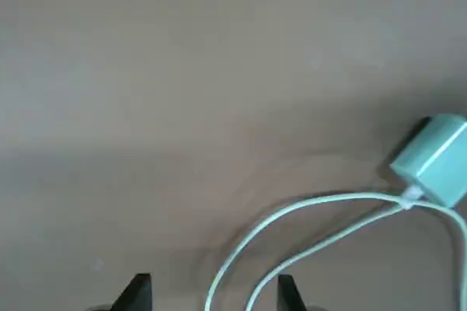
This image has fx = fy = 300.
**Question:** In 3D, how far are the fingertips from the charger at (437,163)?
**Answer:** 153 millimetres

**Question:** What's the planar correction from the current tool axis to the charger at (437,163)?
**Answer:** right by 135 millimetres; up by 61 millimetres

